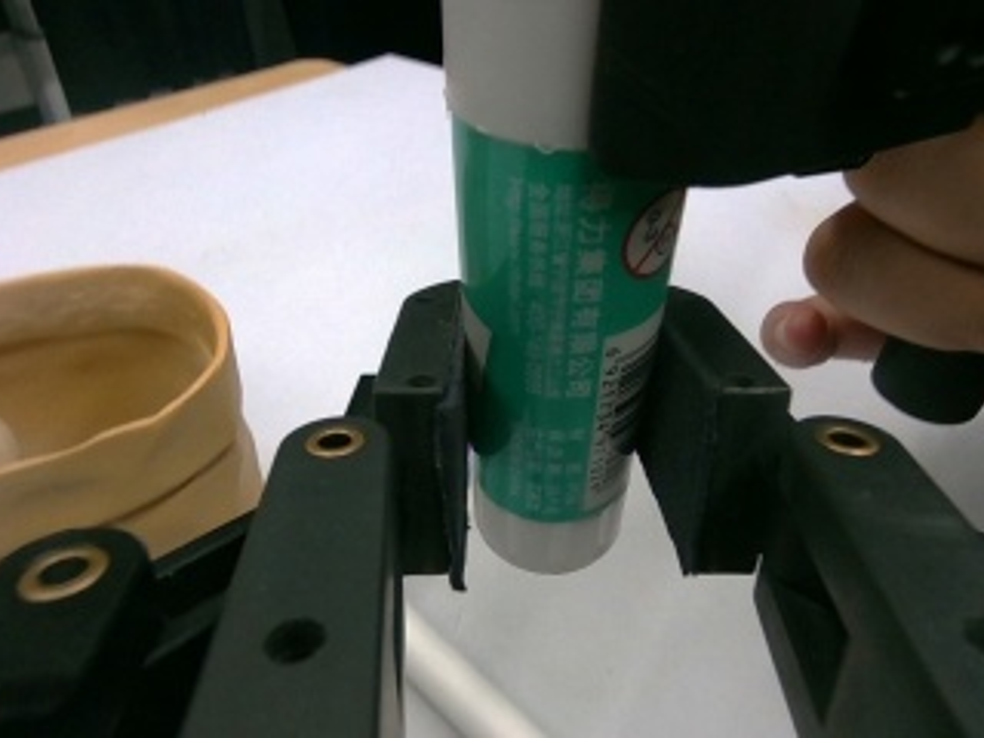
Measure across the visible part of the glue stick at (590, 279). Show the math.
Physical size ≈ 2.5 cm
Edge pixels: (466, 288), (668, 275)
Size in pixels = sqrt((668 - 466)^2 + (288 - 275)^2) = 202 px
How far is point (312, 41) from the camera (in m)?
1.35
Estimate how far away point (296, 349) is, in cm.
26.7
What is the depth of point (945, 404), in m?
0.15
